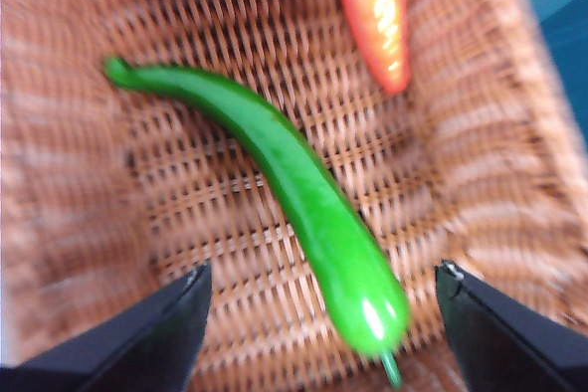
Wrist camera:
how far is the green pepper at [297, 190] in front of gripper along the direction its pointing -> 53 millimeters
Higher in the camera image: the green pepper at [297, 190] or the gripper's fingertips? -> the green pepper at [297, 190]
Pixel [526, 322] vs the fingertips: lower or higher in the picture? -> lower
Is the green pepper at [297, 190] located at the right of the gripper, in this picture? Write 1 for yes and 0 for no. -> 0
